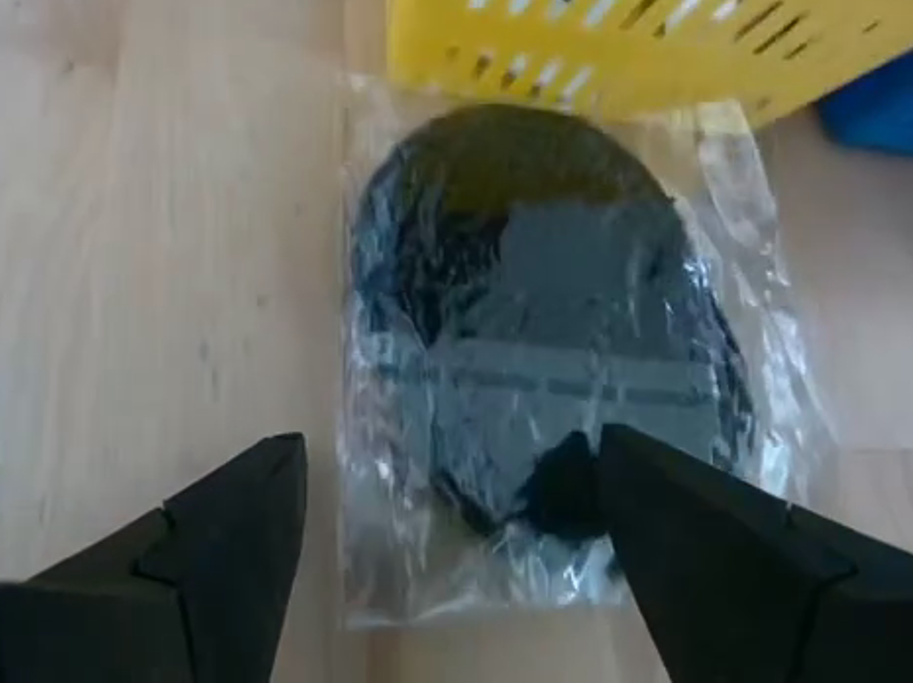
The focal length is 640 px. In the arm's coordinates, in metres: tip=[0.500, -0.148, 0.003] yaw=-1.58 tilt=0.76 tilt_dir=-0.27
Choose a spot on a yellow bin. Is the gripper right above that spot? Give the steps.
Yellow bin: at (678, 34)
Going straight down, the gripper lands at: (447, 447)
Error right in the picture ≈ 0.039 m
Error up in the picture ≈ 0.075 m
Picture right, in the arm's axes = (cos(yaw), sin(yaw)) = (cos(-1.58), sin(-1.58)) = (-0.009, -1.000)
Picture up, in the arm's axes = (-sin(yaw), cos(yaw)) = (1.000, -0.009)
Move = error right × picture right + error up × picture up = 0.039 × (-0.009, -1.000) + 0.075 × (1.000, -0.009) = (0.075, -0.040) m
New position = tip + move = (0.500, -0.148) + (0.075, -0.040) = (0.575, -0.188) m
Length of the move = √(0.075² + (-0.040)²) = 0.085 m
Lined up (within 0.02 m)? 0.085 ≥ 0.02, so no
